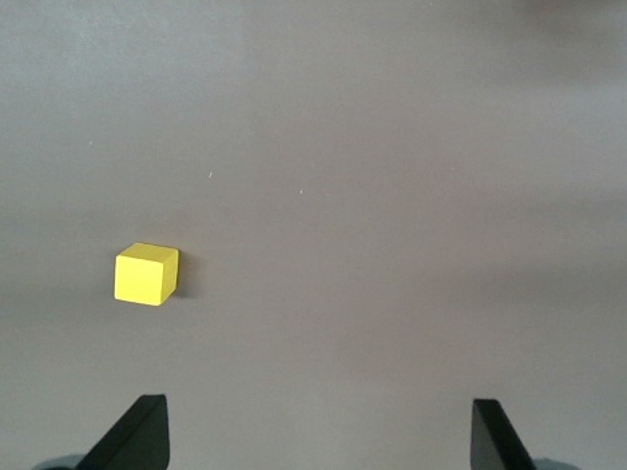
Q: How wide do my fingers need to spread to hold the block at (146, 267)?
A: About 2.4 in.
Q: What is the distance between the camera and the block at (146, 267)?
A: Around 20.9 in.
